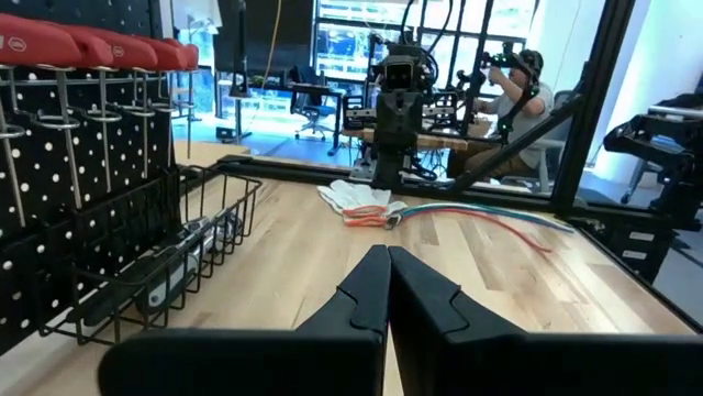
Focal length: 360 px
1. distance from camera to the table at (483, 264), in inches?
17.3 inches
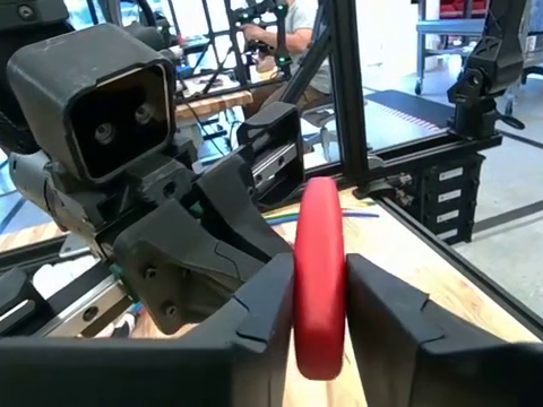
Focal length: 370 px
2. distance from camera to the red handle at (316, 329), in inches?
3.4 inches
